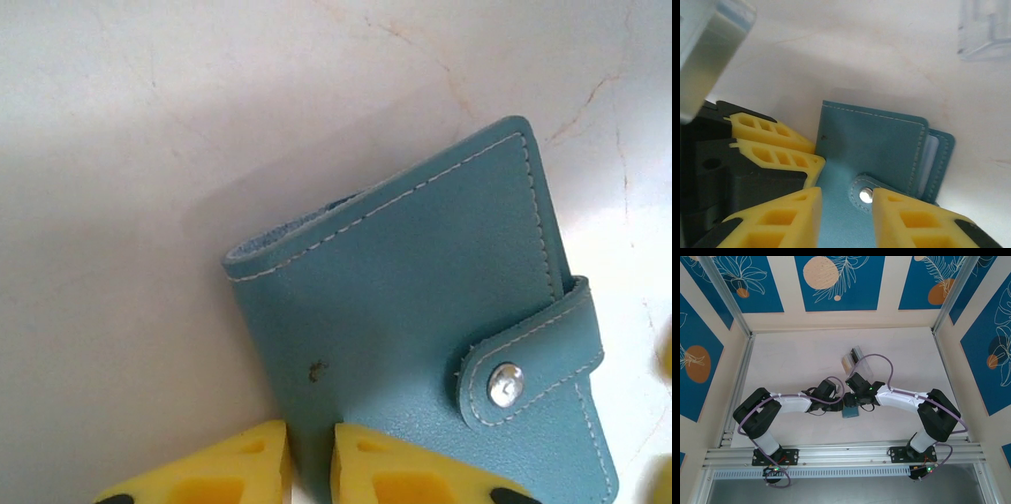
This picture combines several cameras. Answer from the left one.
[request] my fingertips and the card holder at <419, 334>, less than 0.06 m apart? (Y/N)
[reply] Y
